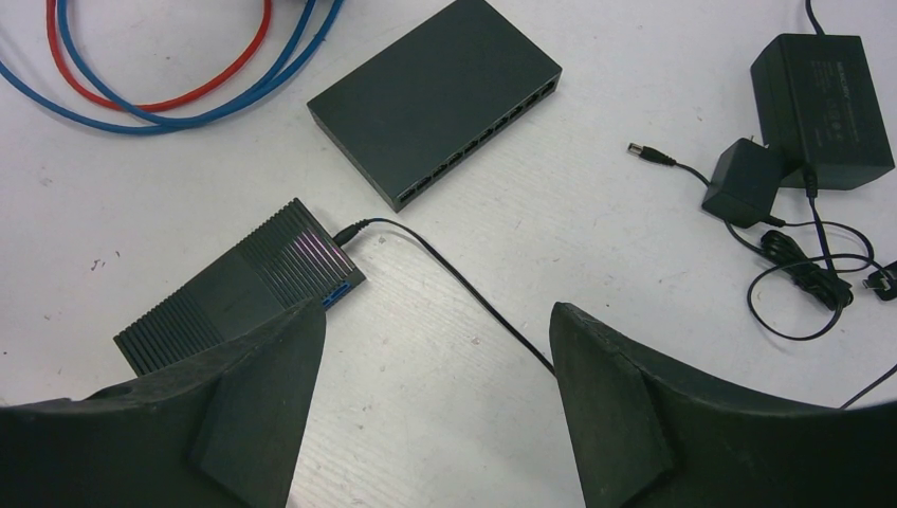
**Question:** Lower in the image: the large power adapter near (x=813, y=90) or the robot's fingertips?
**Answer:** the robot's fingertips

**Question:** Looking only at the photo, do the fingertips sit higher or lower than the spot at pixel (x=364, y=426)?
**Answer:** higher

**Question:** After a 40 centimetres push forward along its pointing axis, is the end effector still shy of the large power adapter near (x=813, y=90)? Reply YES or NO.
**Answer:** NO

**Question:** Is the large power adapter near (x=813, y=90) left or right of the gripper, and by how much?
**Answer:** 25.6 centimetres to the right

